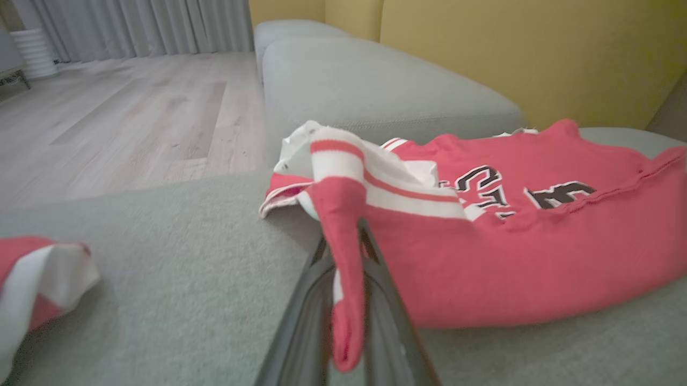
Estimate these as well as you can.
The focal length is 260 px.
[request] Work out how far the spot at pixel [431, 310] is from the camera's viewpoint.
[reply] ~11.2 cm
[request] Quick check: how far is the spot at pixel [431, 310] from the spot at pixel [269, 183]?
[reply] ~18.6 cm
[request] The spot at pixel [291, 56] or the spot at pixel [424, 123], which one's closer?
[reply] The spot at pixel [424, 123]
[request] What's the depth to the spot at pixel [580, 280]?
[reply] ~14.1 cm
[request] What's the distance to the spot at pixel [61, 57] from the camera position?
[reply] ~245.9 cm
[request] The spot at pixel [424, 123] from the spot at pixel [180, 121], distance?
[reply] ~128.0 cm
[request] Distance of the spot at pixel [269, 183] from the lens?
[reply] ~24.8 cm
[request] Estimate the real-world distance between the spot at pixel [291, 56] and the spot at pixel [61, 57].
[reply] ~330.1 cm
